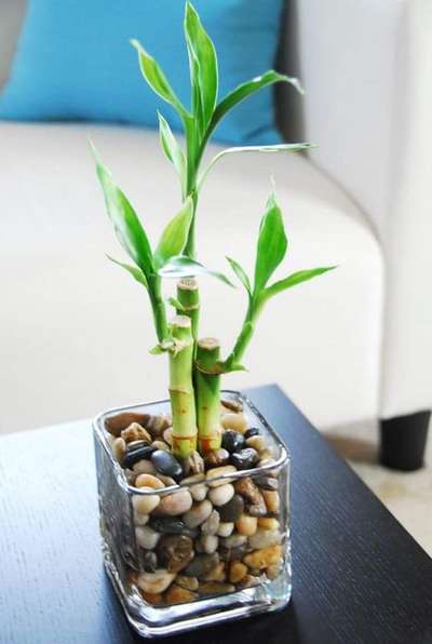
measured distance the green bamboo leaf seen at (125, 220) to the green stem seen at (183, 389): 8.9 cm
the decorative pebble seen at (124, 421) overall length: 2.4 cm
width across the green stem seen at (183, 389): 1.1 cm
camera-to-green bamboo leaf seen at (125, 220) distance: 75.2 cm
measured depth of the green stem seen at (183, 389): 77.5 cm
